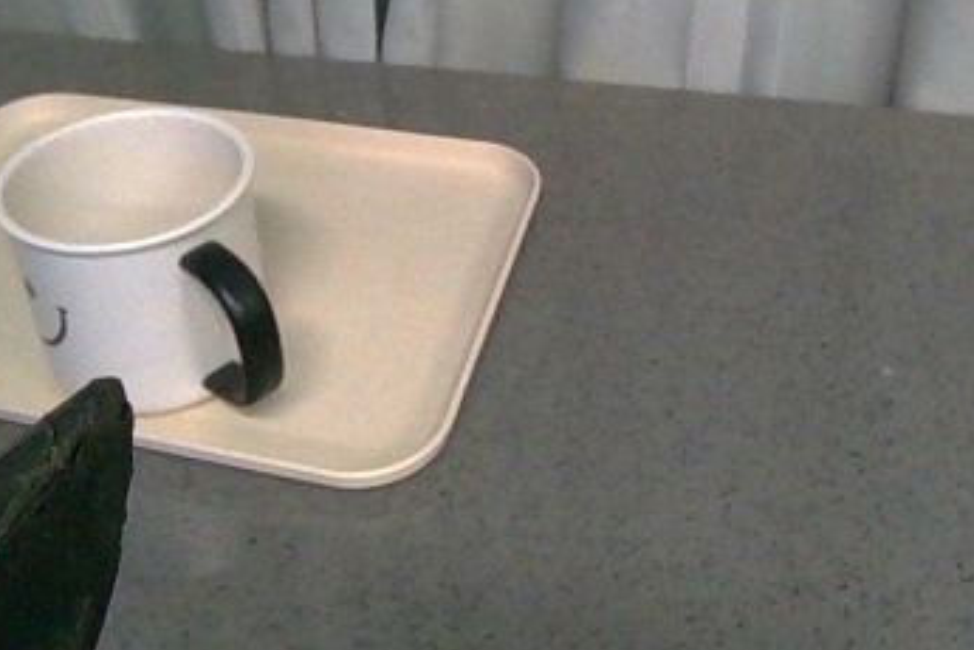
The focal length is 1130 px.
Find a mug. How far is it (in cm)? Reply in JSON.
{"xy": [125, 255], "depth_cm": 38.5}
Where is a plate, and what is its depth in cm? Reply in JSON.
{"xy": [393, 295], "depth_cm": 49.7}
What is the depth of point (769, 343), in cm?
46.8
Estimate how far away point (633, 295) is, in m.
0.497
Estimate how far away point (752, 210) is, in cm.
55.4
